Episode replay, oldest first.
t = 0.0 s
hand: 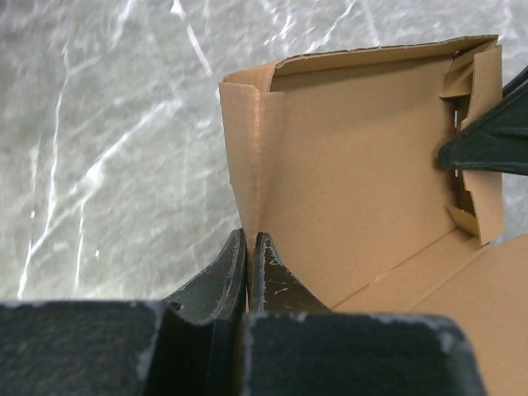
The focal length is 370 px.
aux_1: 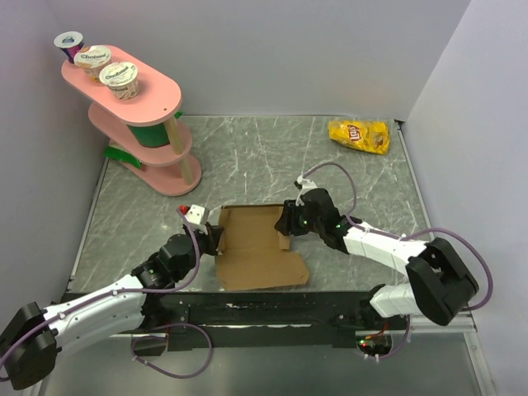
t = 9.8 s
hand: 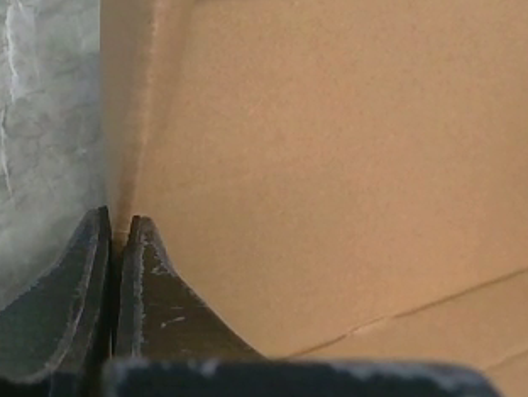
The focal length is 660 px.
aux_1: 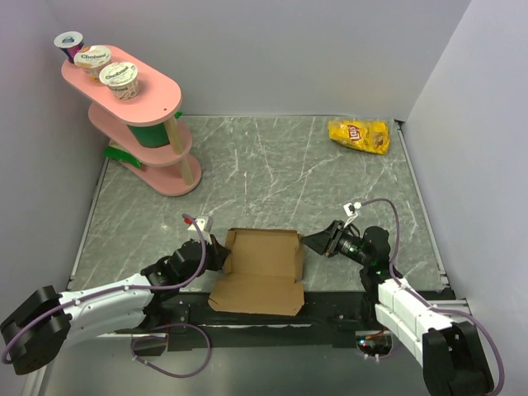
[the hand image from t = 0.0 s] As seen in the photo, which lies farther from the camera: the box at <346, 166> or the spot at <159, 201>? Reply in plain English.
Given the box at <346, 166> and the spot at <159, 201>, the farther one from the lens is the spot at <159, 201>.
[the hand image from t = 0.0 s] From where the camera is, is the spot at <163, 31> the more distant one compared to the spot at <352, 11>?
no
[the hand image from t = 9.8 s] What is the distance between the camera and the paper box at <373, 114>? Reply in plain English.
By my estimate, the paper box at <373, 114> is 18.6 cm from the camera.
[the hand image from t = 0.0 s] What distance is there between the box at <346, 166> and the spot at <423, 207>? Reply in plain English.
As the crow flies, the box at <346, 166> to the spot at <423, 207> is 7.9 cm.
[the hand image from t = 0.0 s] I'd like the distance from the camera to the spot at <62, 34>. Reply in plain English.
By my estimate, the spot at <62, 34> is 30.6 cm from the camera.
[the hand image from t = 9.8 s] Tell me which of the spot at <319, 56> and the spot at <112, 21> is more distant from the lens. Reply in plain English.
Looking at the spot at <319, 56> and the spot at <112, 21>, the one further back is the spot at <319, 56>.
